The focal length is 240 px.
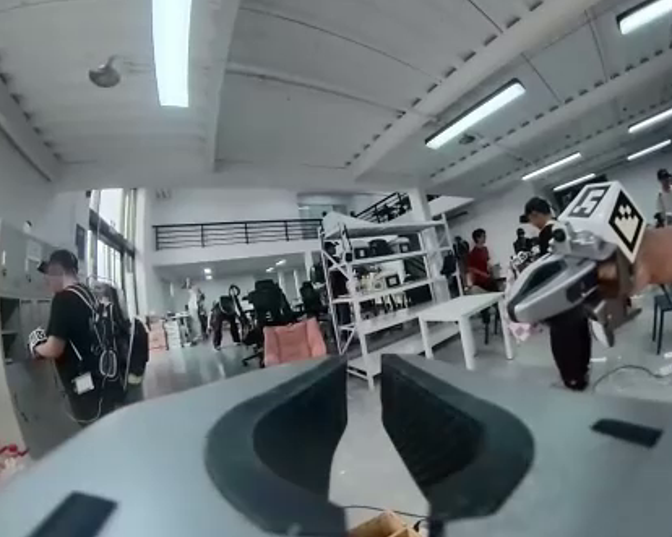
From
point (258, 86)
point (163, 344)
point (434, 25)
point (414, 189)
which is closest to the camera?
point (434, 25)

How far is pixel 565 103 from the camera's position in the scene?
6.841 feet

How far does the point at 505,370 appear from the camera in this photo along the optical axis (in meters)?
2.200

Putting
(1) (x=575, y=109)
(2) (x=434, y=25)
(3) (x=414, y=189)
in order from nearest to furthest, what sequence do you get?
(2) (x=434, y=25), (1) (x=575, y=109), (3) (x=414, y=189)

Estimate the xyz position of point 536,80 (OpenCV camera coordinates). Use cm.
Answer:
(225.5, -208.3, 174.0)

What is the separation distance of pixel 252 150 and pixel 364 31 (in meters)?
1.863

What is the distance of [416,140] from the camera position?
2965 millimetres

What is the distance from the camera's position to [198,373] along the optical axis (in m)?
3.236

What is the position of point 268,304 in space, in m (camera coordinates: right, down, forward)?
(-1.101, 0.595, 4.012)

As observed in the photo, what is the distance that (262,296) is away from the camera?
13.158ft

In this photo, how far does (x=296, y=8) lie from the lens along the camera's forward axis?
106.9 cm

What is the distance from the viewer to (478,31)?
4.060 ft

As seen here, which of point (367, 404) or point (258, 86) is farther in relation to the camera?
point (367, 404)

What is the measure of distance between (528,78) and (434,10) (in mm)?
1590

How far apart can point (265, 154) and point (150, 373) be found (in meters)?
3.647

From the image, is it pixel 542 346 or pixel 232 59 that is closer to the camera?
pixel 232 59

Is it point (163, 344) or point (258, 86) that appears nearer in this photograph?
point (258, 86)

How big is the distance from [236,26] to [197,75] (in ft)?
1.672

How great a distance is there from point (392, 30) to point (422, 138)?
183.3 centimetres

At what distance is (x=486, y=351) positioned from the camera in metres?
2.809

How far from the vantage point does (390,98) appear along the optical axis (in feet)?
6.873

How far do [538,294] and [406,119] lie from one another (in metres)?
2.805

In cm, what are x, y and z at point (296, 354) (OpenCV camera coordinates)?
(-45.6, 98.2, 276.9)
